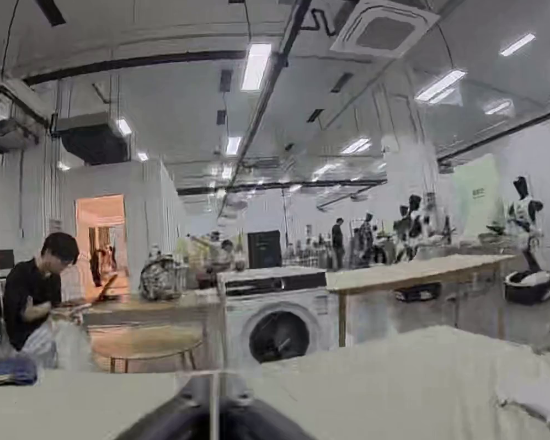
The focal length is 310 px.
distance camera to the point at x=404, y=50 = 3.56 metres
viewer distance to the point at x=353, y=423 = 0.64 metres
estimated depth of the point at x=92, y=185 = 6.00 metres
